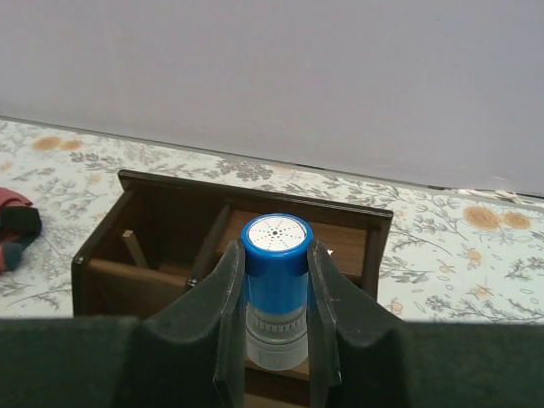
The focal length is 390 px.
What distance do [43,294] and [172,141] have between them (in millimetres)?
302

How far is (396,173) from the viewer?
0.54 m

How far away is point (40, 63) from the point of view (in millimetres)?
598

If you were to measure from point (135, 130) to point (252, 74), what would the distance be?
228 millimetres

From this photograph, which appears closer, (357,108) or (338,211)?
(338,211)

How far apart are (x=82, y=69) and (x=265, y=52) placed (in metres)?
0.29

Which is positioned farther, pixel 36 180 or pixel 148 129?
pixel 148 129

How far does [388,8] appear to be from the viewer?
0.41 metres

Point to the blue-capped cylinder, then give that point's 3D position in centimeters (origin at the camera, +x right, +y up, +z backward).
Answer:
[277, 242], at (0.2, -1.4, -13.9)

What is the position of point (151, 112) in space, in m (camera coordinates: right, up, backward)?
(-0.181, 0.138, -0.595)

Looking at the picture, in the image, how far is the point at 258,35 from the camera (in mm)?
475

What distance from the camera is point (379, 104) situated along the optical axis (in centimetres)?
48.6

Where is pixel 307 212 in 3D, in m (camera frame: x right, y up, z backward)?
(0.024, -0.006, -0.268)

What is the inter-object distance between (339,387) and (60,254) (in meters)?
0.43

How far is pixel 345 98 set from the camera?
0.49m

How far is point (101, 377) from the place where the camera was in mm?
35

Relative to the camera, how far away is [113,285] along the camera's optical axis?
255mm

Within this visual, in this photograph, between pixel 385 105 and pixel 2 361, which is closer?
pixel 2 361
